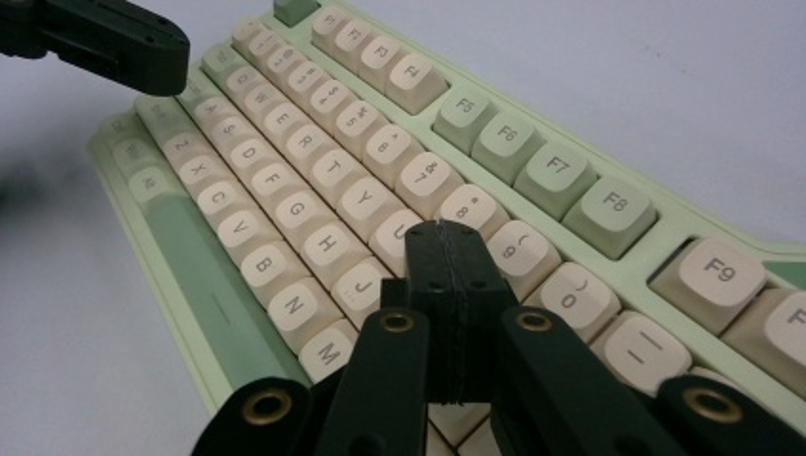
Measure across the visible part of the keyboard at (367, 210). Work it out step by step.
Actual size ≈ 21.6 cm
Edges: (110, 200), (724, 224)
Size in the image = √((724 − 110)² + (224 − 200)²) = 614 px
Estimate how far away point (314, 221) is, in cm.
13.3
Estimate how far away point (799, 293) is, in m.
0.087
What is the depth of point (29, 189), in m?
0.217
